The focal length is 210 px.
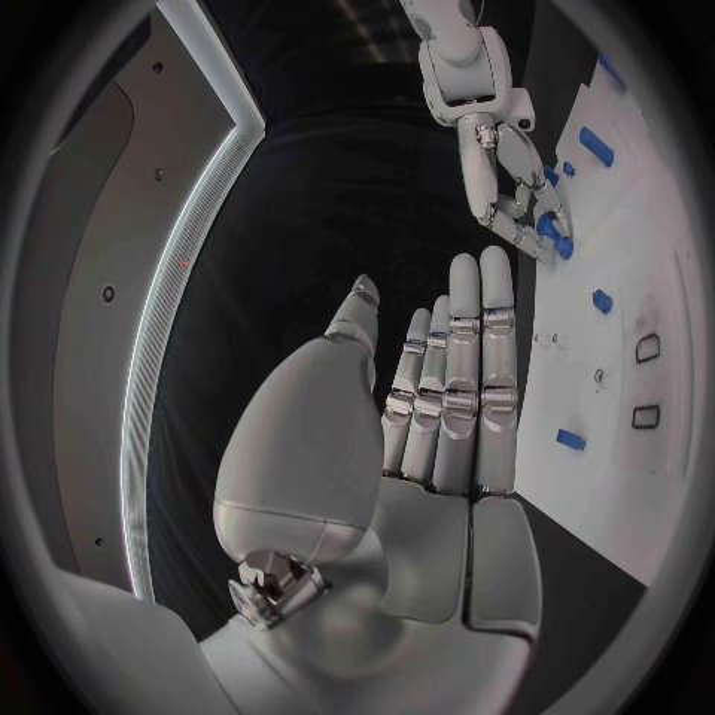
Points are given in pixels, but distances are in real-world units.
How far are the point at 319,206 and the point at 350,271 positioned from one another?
0.321 m

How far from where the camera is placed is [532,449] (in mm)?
174

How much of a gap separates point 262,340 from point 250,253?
373 mm

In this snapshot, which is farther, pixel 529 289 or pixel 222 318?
pixel 222 318

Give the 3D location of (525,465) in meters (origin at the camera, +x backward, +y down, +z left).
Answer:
(-0.179, 0.099, -0.193)

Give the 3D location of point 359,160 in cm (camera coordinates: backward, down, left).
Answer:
(-75.7, -73.2, 0.2)

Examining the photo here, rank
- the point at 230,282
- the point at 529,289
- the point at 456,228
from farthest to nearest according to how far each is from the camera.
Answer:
the point at 230,282 > the point at 456,228 > the point at 529,289

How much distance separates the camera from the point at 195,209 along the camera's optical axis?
86.8 centimetres

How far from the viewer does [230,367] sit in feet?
2.389

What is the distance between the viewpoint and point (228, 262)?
84.3cm

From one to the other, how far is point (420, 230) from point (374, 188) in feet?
0.828

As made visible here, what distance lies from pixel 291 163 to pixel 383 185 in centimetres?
58.1

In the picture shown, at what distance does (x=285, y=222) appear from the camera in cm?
79.0

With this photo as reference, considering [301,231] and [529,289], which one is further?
[301,231]

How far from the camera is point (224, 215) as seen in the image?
0.944 metres

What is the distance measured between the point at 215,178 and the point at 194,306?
2.275 ft

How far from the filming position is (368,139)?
77.2cm

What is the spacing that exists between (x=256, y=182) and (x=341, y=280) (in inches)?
33.30

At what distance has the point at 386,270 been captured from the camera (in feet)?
2.156

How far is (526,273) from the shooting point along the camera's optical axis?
0.901 feet

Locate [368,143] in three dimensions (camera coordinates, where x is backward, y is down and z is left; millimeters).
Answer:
(-766, -835, -41)

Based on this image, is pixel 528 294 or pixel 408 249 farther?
pixel 408 249

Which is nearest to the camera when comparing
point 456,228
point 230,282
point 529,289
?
point 529,289
